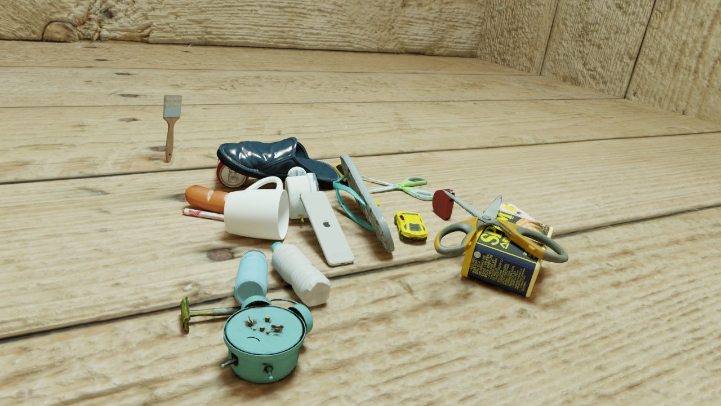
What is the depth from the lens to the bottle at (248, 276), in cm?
69.1
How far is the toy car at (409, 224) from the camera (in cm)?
92.1
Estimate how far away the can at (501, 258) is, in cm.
80.7
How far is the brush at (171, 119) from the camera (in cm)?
108.7
